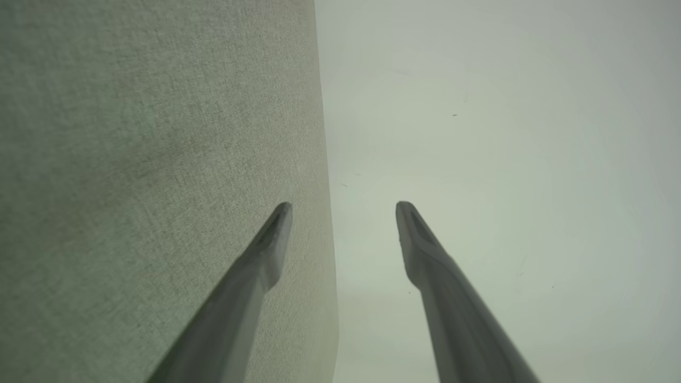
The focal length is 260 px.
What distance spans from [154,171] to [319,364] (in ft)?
1.490

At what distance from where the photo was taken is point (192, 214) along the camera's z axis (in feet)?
0.464

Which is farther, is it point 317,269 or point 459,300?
point 317,269

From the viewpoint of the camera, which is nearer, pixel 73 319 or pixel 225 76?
pixel 73 319

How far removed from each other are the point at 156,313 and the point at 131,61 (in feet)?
0.378

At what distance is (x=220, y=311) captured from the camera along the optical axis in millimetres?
63

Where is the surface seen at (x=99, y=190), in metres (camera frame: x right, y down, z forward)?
(-0.094, -0.005, 0.096)

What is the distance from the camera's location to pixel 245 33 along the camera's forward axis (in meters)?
0.179

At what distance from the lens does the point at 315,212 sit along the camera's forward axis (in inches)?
14.98

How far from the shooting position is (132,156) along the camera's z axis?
107 millimetres

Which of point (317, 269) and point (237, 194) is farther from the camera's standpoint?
point (317, 269)

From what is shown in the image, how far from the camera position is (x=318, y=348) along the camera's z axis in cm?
43.7

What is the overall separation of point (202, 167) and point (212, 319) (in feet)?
0.357

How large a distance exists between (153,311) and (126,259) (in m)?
0.032

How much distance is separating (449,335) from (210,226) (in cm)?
14.1

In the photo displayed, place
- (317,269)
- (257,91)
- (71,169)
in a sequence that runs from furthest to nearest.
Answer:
1. (317,269)
2. (257,91)
3. (71,169)

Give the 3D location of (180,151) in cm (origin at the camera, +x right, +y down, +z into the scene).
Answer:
(-8.3, -2.7, 13.1)

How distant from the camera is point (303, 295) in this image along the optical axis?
1.124ft

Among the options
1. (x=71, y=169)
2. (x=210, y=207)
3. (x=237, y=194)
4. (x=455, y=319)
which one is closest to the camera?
(x=455, y=319)

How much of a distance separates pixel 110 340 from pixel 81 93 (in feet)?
0.325

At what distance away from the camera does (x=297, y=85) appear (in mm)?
296

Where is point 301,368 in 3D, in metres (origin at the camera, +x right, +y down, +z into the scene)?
(-0.055, 0.224, 0.347)

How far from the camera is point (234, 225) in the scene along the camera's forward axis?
176 mm
